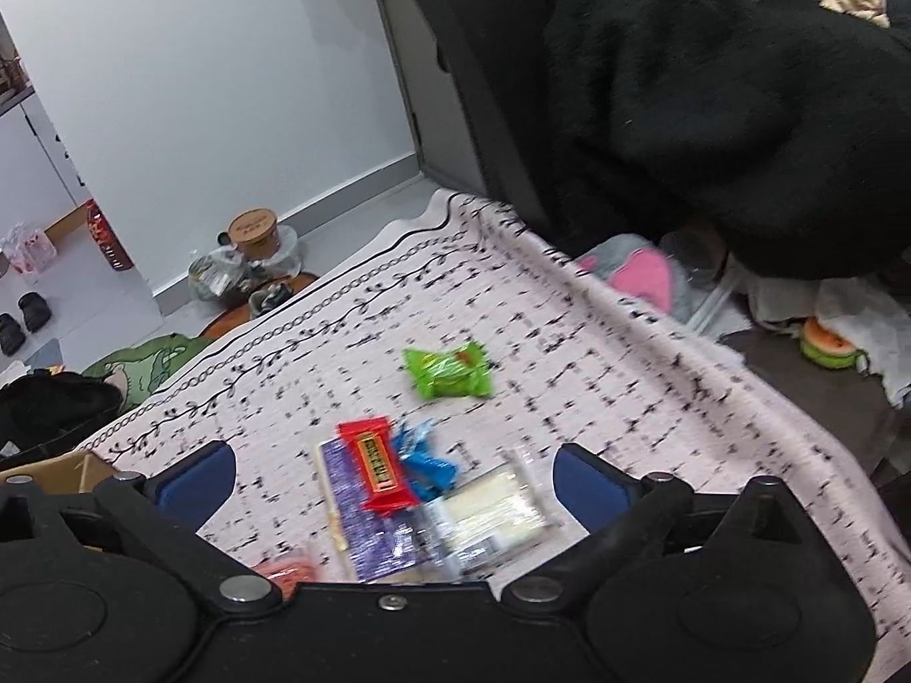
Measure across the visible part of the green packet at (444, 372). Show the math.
True size ≈ 5.9 cm
Endpoints: (408, 376), (489, 368)
Size in the image = √((489 - 408)² + (376 - 368)²) = 81 px
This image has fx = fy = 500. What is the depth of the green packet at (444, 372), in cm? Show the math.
Distance = focal length × true size / size in the image = 500 × 5.9 / 81 = 36.4 cm
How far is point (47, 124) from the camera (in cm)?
174.4
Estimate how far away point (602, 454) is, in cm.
28.9
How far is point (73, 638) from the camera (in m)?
0.04
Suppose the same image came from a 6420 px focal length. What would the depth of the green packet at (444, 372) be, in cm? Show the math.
Distance = focal length × true size / size in the image = 6420 × 5.9 / 81 = 467.6 cm
